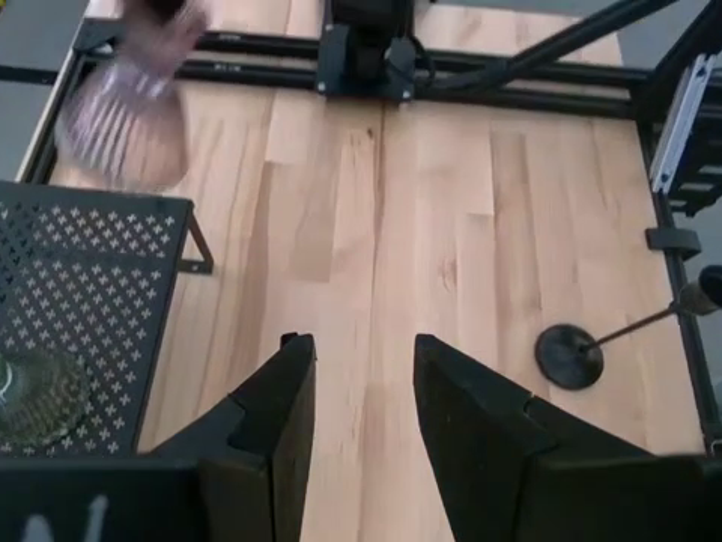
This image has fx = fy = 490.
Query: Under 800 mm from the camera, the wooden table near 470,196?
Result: yep
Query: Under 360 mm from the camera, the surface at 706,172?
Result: nope
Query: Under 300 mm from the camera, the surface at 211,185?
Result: nope
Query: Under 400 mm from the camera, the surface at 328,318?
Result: nope
